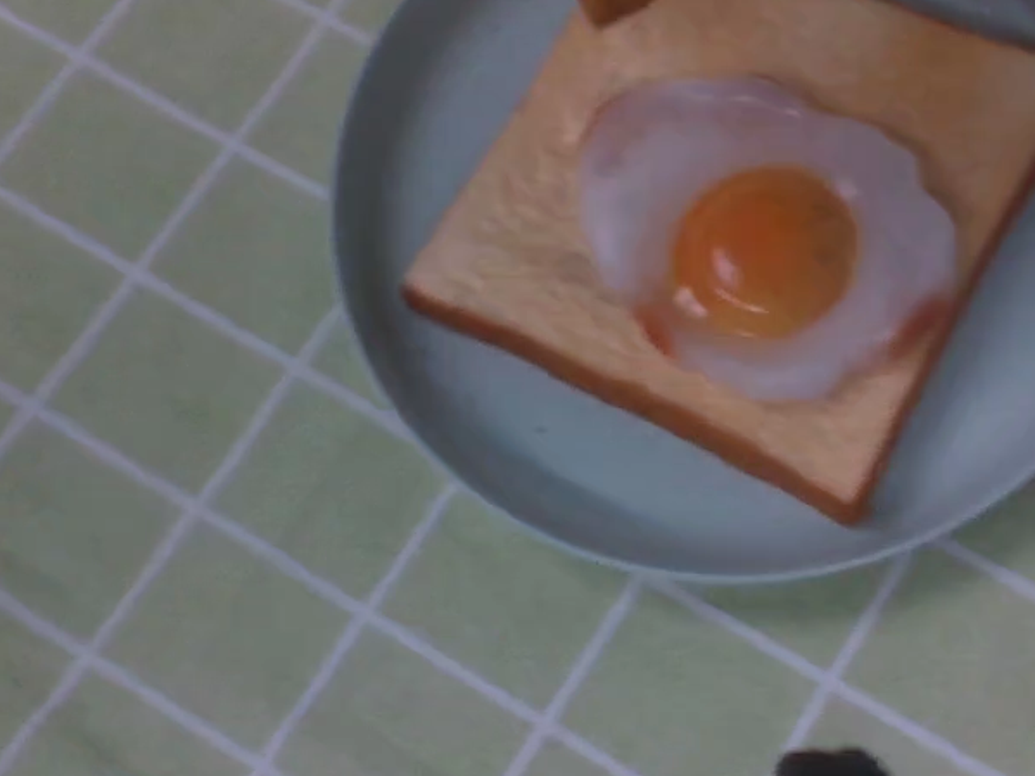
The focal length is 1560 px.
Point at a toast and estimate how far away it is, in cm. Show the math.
Position in the image: (970, 97)
Edge pixels: (535, 79), (968, 296)
Span in the image = √((968 − 535)² + (296 − 79)²) = 484 px
Real span ≈ 11.1 cm
Depth = focal length × real span / span in the image = 1560 × 11.1 / 484 = 35.8 cm
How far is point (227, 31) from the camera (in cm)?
39.5
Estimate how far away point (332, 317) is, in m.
0.370
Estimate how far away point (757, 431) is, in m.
0.336
